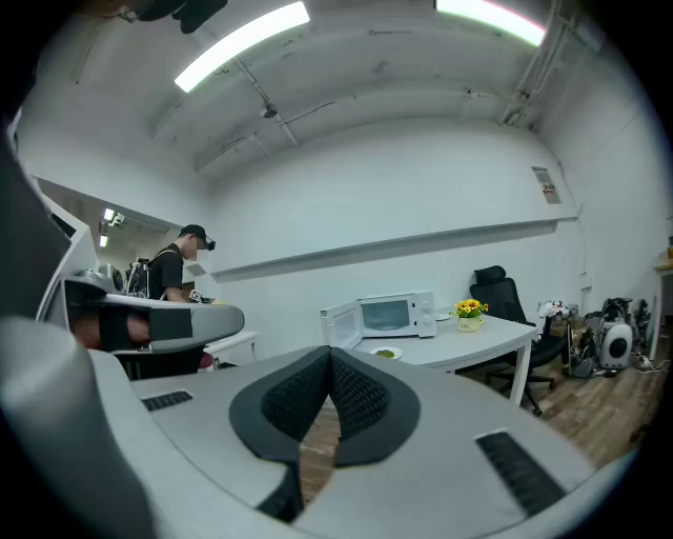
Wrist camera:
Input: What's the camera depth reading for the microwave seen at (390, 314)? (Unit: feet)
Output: 3.0ft
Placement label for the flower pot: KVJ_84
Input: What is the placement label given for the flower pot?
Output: The placement label for the flower pot is KVJ_84.
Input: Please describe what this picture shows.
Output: The picture shows a fisheye view from a gripper in a white-walled room, with a microwave, a plate and a pot of yellow flowers on a white table, an office chair behind it, and a person in dark clothing standing on the left.
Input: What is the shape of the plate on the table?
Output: The plate is round.
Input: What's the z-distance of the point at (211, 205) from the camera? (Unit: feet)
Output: 7.2ft
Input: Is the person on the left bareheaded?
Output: No, the person is wearing a dark cap.
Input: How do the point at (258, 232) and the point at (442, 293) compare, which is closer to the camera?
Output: The point at (442, 293)
